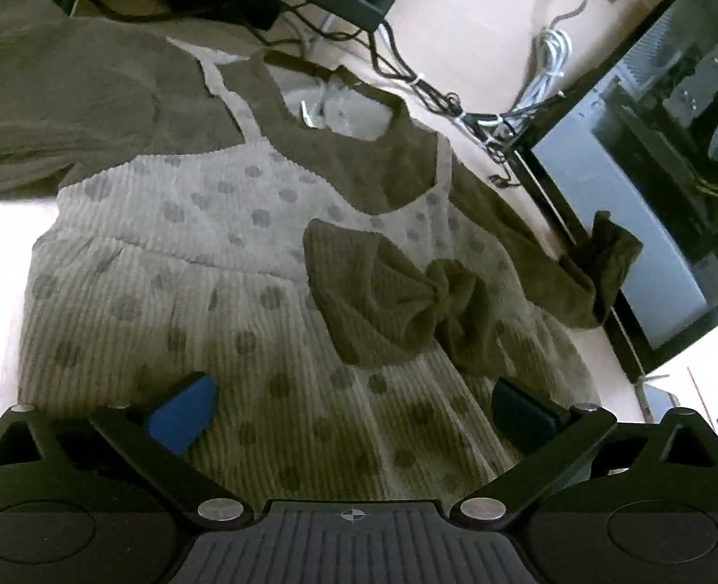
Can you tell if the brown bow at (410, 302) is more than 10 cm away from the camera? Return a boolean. True
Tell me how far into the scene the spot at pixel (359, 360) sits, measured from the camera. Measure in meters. 0.177 m
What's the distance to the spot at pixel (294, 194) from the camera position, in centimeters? 22.1 cm
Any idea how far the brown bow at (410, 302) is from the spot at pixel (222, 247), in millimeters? 93 mm
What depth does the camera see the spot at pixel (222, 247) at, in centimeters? 17.4 cm
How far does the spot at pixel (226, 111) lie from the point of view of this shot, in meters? 0.225 m
